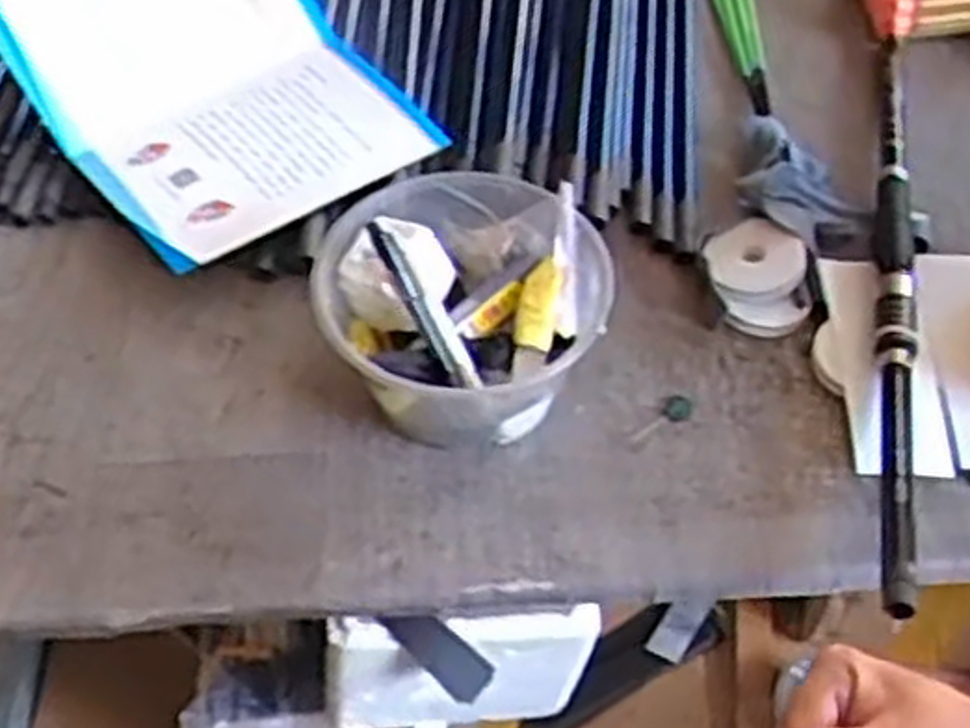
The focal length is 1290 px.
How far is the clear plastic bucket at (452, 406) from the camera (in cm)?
77.1
